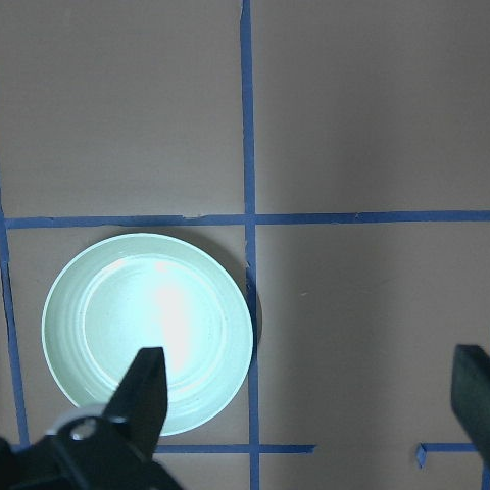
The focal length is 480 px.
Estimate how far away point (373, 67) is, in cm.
42.3
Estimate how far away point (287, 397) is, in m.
0.478
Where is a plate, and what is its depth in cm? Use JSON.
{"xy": [139, 290], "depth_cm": 45.6}
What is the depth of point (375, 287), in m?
0.457
